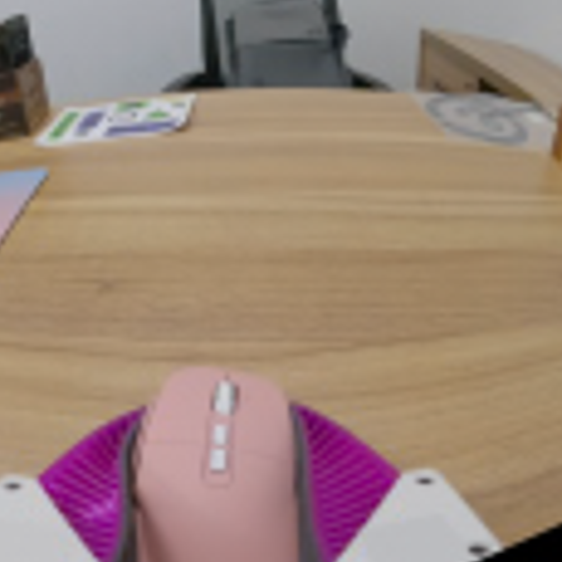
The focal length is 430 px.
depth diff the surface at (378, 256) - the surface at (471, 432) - 10.6 centimeters
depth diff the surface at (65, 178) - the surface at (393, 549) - 32.0 centimeters
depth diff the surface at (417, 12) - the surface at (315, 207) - 108.3 centimeters
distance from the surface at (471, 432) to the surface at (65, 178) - 42.0 centimeters
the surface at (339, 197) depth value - 36.4 centimeters
